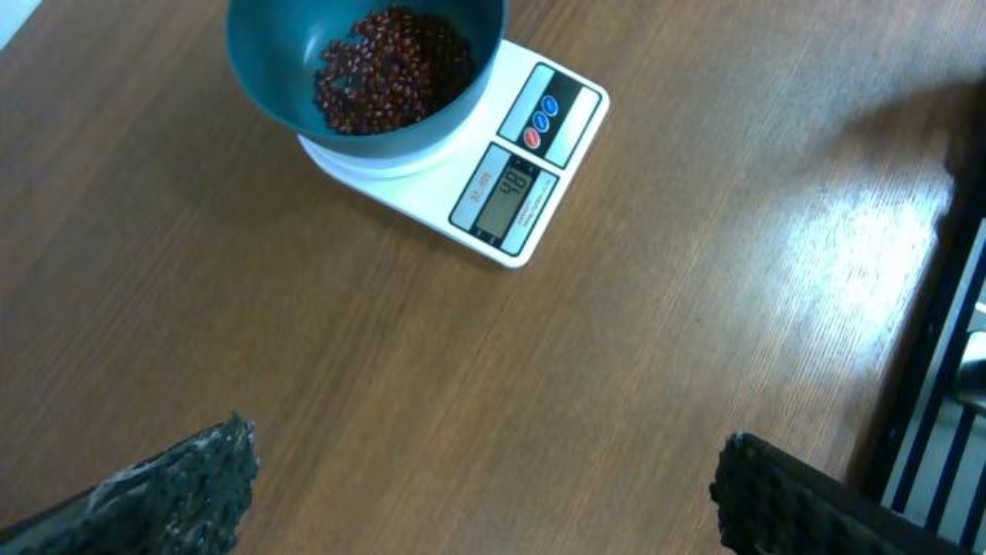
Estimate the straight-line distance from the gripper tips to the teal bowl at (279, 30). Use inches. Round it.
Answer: 13 inches.
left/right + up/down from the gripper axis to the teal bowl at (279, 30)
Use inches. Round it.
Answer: 6 inches left; 3 inches up.
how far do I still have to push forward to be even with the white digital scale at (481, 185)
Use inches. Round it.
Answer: 11 inches.
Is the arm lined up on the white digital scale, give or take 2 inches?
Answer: Yes.
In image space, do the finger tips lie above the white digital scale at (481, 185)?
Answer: No.
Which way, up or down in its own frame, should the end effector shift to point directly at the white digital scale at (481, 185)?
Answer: Down.
